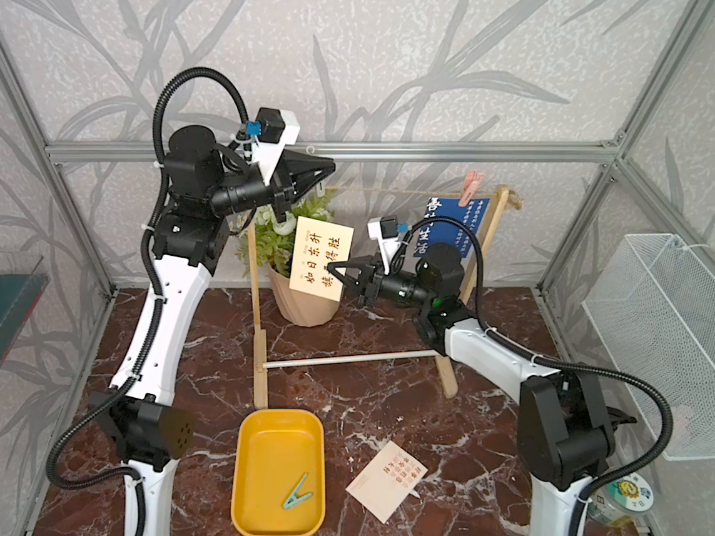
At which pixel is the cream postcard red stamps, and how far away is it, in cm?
(392, 475), 89.8 cm
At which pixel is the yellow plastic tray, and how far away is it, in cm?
(273, 451), 92.1 cm
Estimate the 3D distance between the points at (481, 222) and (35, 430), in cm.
96.1
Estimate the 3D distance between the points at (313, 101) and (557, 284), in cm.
80.2
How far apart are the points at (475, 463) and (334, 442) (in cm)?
28.3
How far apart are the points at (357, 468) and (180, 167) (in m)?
0.647
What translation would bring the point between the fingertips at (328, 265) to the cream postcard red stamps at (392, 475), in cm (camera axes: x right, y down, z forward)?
12.9, 39.9, 7.7
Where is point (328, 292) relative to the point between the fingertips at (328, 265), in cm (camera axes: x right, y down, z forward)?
0.2, 4.7, 1.8
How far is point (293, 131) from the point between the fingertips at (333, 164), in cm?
11.1
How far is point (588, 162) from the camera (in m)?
1.004
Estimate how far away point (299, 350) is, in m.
1.099
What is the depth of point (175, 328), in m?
0.558
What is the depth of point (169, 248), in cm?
57.8
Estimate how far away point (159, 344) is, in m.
0.544
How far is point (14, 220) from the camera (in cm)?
89.6
